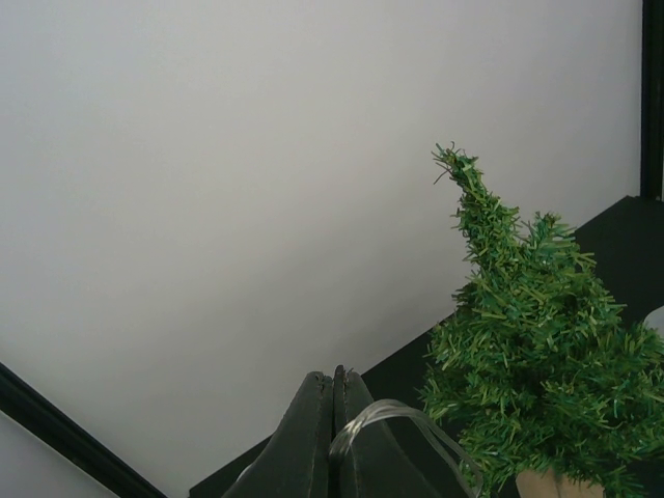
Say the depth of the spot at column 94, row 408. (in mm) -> The camera is 609 mm from the spot at column 94, row 408.
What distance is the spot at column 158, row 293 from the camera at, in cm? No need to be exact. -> Looks like 58 cm.
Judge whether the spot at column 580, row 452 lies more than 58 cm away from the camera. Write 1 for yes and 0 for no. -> 0
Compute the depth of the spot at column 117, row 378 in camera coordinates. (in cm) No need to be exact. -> About 61 cm from the camera.
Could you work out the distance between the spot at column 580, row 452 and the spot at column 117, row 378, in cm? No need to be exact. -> That's roughly 60 cm.
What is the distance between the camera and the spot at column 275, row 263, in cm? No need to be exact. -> It's roughly 64 cm from the lens.
